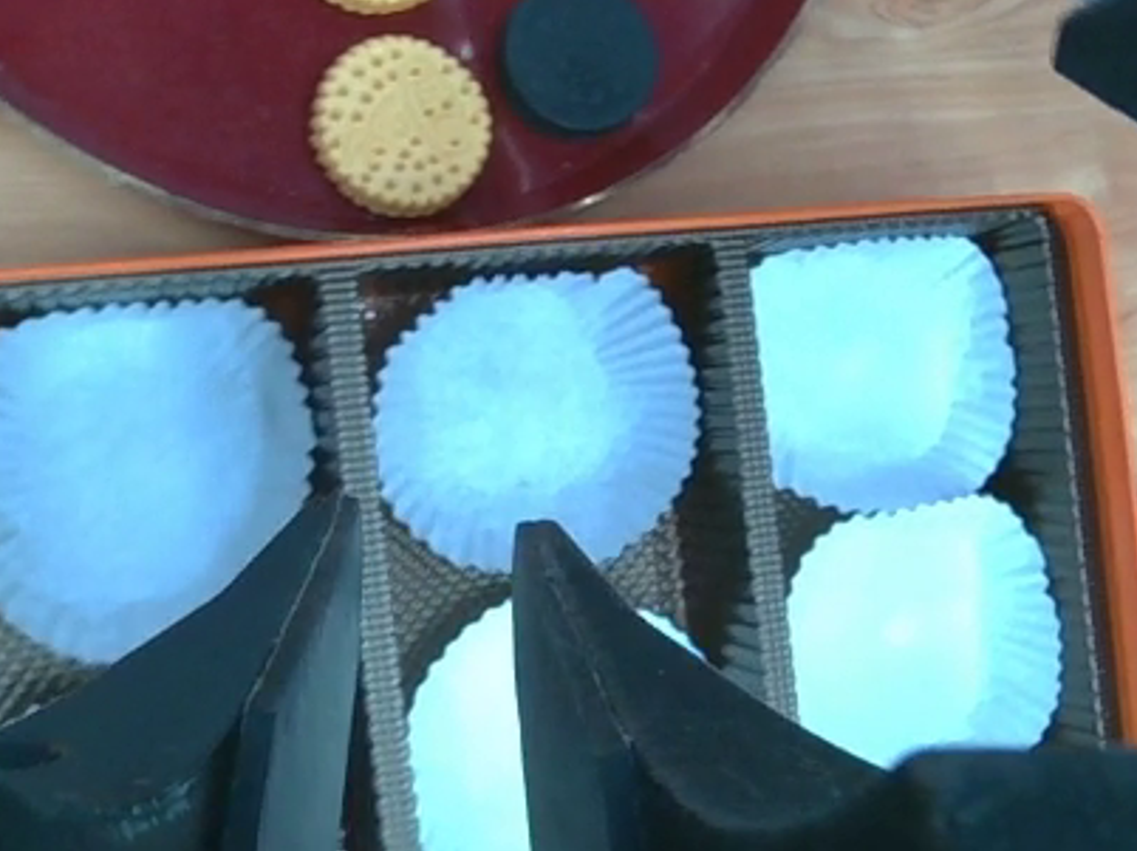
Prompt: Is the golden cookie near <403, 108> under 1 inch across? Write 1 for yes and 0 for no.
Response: 0

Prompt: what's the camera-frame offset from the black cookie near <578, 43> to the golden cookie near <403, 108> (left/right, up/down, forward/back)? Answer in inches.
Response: left by 1.9 inches, then down by 0.8 inches, then back by 0.5 inches

